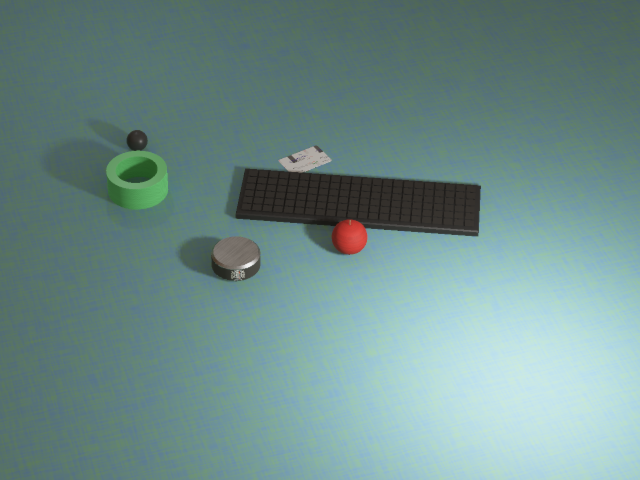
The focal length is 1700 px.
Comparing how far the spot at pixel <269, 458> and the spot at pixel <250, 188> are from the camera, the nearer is the spot at pixel <269, 458>.
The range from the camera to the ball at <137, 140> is three hundred seventeen centimetres.
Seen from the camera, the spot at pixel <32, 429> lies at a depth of two hundred sixty-seven centimetres.
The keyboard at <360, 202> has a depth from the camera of three hundred seven centimetres.
